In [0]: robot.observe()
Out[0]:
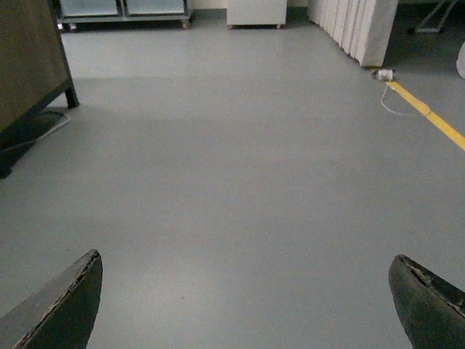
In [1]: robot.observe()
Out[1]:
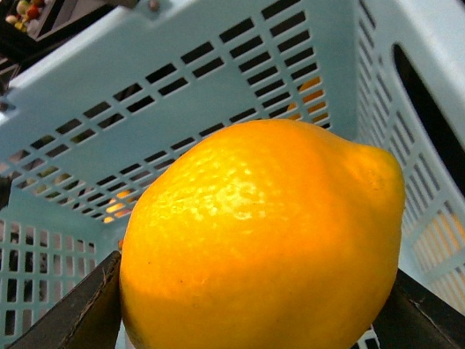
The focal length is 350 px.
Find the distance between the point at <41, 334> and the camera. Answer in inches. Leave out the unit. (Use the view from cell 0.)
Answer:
2.6
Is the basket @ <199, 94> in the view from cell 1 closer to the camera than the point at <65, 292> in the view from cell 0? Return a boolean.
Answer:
false
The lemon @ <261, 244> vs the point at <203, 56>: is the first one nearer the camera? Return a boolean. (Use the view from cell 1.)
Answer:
true
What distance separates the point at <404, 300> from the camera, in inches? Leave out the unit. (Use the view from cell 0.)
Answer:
3.7
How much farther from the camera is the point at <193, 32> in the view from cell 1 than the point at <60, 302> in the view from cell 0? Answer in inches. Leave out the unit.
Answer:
5.7
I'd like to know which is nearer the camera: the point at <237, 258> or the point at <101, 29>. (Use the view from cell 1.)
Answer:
point at <237, 258>
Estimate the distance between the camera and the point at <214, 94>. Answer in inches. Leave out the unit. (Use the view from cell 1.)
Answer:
10.5
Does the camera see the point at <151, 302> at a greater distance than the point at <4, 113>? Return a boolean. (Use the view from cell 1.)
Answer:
false
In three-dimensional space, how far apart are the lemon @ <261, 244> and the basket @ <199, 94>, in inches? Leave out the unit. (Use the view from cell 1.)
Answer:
8.3
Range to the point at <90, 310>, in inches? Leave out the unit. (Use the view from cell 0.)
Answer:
3.4
